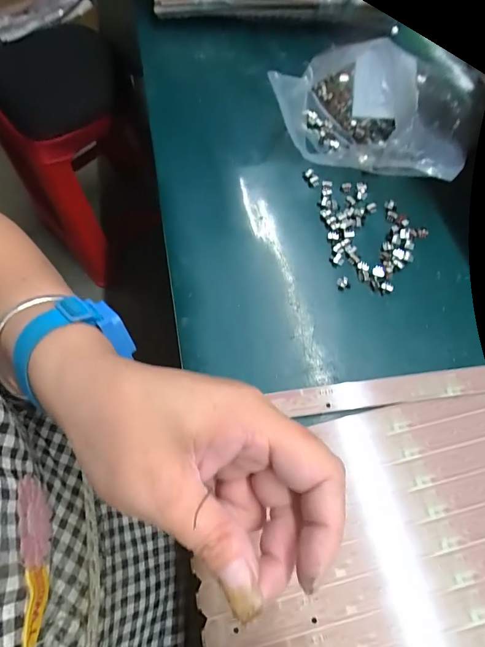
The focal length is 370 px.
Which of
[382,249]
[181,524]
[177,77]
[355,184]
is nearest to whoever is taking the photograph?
[181,524]

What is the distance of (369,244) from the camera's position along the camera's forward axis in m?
0.317

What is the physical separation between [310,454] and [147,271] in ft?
5.883

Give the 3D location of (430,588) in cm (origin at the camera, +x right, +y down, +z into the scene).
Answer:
(10.5, 14.8, 20.6)

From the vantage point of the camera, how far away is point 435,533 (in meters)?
0.217

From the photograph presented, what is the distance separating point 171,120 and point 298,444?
0.822 metres

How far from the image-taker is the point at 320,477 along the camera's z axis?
140mm

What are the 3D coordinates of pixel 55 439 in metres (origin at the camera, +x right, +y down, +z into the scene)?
(-0.132, 0.082, 0.259)

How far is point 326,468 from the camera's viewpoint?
0.462ft

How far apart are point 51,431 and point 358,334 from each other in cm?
23.6

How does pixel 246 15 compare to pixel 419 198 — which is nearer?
pixel 419 198

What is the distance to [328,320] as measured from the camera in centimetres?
28.7

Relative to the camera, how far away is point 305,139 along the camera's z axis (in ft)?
1.227

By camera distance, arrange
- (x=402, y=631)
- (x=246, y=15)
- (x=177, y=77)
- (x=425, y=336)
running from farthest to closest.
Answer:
(x=177, y=77) > (x=246, y=15) > (x=425, y=336) > (x=402, y=631)

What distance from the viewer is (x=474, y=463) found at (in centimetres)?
23.5

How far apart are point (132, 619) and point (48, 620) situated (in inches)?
2.23

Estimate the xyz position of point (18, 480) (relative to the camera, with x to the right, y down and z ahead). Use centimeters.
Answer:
(-10.6, 7.4, 17.3)

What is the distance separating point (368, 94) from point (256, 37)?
0.243 meters

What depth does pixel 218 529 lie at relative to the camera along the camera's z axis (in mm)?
142

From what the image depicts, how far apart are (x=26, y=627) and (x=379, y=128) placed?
46.3cm

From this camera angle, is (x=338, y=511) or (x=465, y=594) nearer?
(x=338, y=511)

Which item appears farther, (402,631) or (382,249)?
(382,249)

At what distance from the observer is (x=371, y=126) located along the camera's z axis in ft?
1.230
